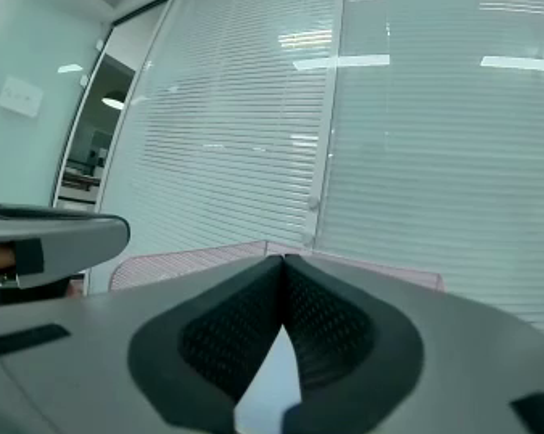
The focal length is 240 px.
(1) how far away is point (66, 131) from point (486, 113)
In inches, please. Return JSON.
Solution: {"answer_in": 95.6}
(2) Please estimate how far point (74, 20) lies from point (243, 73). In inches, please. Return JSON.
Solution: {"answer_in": 71.0}
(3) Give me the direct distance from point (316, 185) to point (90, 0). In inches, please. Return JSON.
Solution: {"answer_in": 93.6}
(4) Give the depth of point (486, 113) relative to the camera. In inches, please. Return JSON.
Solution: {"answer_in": 18.0}
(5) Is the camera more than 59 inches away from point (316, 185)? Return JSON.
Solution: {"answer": false}
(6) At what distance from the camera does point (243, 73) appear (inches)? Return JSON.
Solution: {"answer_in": 31.6}
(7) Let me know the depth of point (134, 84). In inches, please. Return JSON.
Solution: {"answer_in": 43.7}
